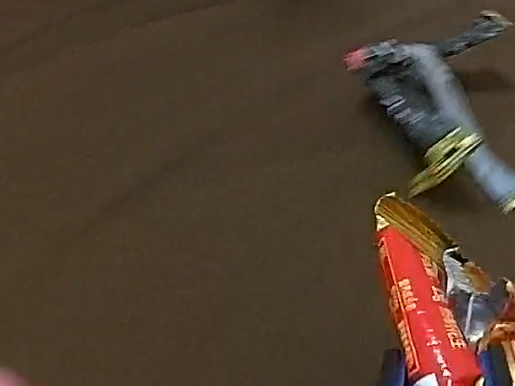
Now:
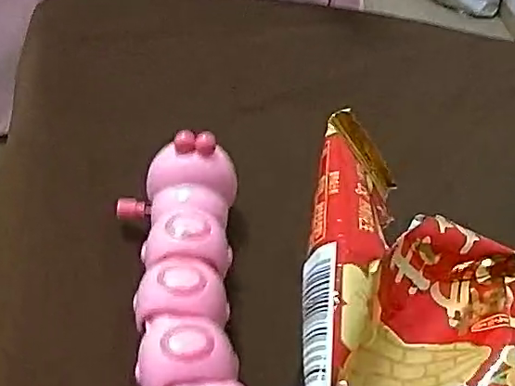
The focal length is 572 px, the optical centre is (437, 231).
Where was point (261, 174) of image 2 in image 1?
[149, 350]
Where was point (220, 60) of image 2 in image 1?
[86, 102]
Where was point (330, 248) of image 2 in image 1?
moved
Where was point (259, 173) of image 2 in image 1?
[145, 348]
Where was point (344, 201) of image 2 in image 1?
moved
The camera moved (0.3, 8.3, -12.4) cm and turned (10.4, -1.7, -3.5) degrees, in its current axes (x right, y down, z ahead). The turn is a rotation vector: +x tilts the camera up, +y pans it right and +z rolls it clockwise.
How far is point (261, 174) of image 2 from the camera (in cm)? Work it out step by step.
In image 1: (149, 350)
Lens distortion: too large to triangulate
Depth ≈ 26.6 cm
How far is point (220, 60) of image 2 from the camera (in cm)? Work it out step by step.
In image 1: (86, 102)
Lens distortion: too large to triangulate
Depth ≈ 32.9 cm
